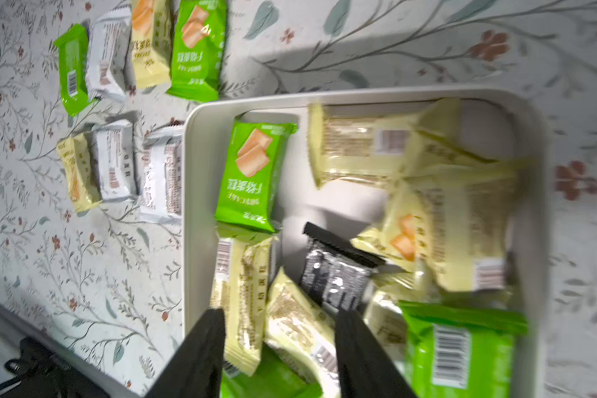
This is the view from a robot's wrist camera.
(1) For alignment with the storage box at column 191, row 175, is a left correction of the hand required?
A) Yes
B) No
Solution: A
(2) Looking at this photo, what's the depth of the storage box at column 191, row 175?
A) 30.1cm
B) 12.2cm
C) 47.2cm
D) 19.2cm
Solution: D
